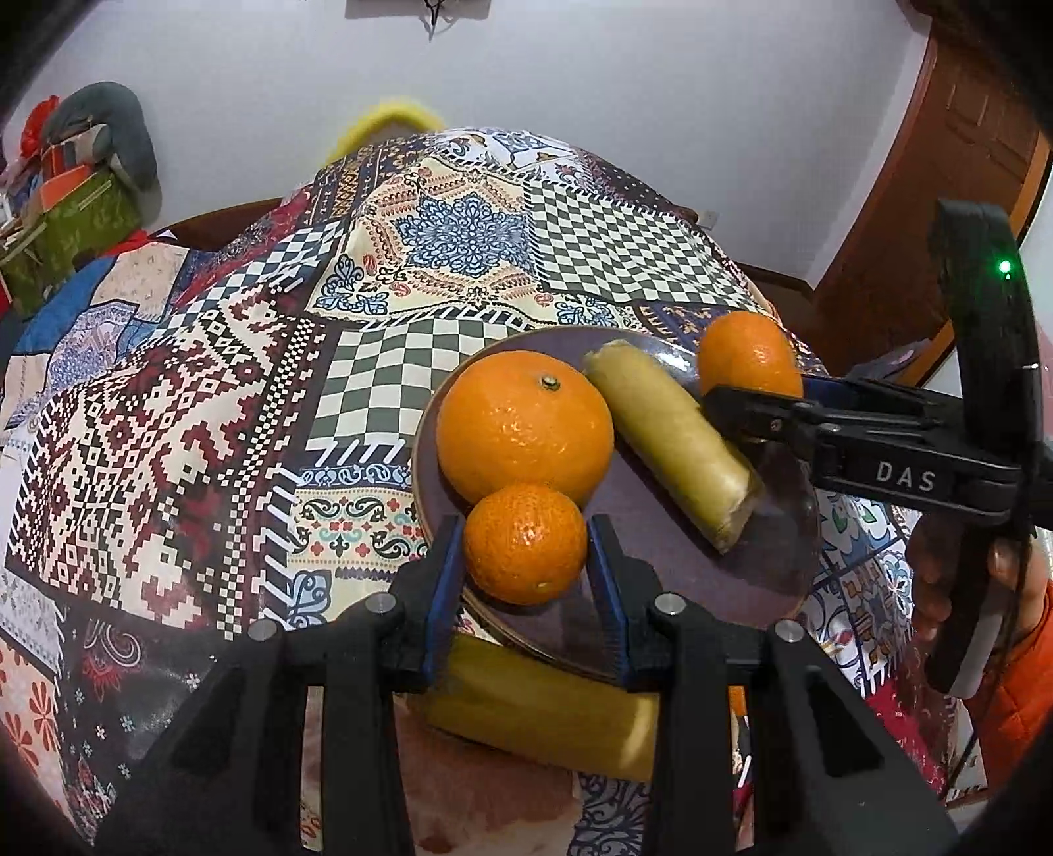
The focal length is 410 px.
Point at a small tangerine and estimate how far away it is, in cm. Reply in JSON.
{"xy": [524, 542], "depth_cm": 9.8}
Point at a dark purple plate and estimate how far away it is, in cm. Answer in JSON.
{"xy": [763, 566], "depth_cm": 14.9}
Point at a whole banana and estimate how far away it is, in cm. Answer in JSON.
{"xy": [539, 710], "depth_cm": 9.2}
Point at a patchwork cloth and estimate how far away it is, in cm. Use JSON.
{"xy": [197, 427], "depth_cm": 13.3}
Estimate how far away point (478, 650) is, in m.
0.104
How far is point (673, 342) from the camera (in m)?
0.276
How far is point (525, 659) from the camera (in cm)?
10.7
